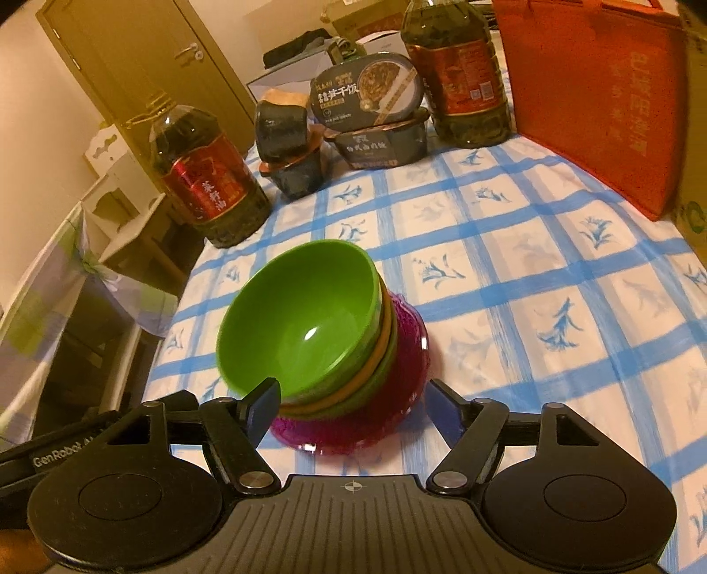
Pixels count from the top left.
is the door seen at <146, 66> behind the draped cloth seen at <66, 300> depth-wise
yep
is the point at <105, 112> closer than 3000 millimetres to the camera
yep
Quick sanity check: the point at <204, 552> more than 20 millimetres out from the camera?
yep
Is it the point at <207, 41> or the point at <305, 169> that's closer to the camera?
the point at <305, 169>
Give the depth of the point at <312, 59> relative to the camera. Answer in mm. Roughly is fine. Spell it out.
seven hundred forty-eight millimetres
Give me the direct distance from the door seen at <146, 66> to the draped cloth seen at <66, 300>. Answer in mm. Roughly is fine. Spell it out.
one thousand five hundred fifty-three millimetres
So how far away from us is the point at <363, 220> in this picture in mm? Roughly is fine. Spell it out.
five hundred eight millimetres
From the point at <105, 112>, how far is the point at <312, 59> in mm? Roughly is fine. Spell it out.
one thousand seven hundred eleven millimetres
